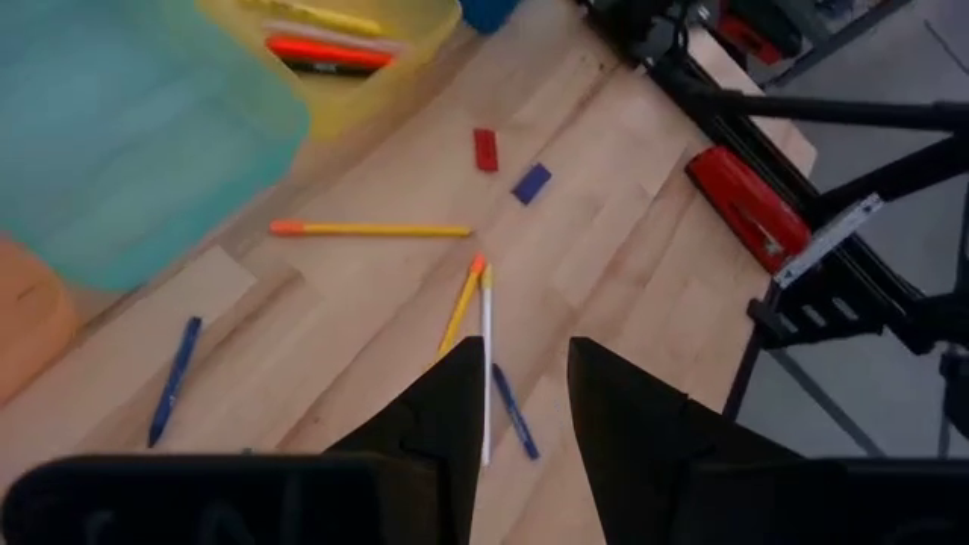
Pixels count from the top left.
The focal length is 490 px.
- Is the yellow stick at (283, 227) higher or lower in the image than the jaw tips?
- Higher
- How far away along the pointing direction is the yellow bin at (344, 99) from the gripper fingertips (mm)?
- Approximately 336 millimeters
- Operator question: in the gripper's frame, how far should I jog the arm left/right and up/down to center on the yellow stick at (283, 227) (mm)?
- 172 millimeters to the left and 40 millimeters down
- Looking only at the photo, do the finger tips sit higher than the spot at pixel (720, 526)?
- Yes
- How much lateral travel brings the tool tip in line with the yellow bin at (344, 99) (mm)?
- 131 millimeters to the left
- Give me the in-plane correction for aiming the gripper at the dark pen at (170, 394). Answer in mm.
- 221 millimeters to the left and 127 millimeters down
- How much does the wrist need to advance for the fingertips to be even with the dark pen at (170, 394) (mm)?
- Approximately 179 millimeters
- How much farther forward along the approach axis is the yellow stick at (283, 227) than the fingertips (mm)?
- Approximately 279 millimeters
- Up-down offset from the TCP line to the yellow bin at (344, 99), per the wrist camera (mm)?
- 56 millimeters up
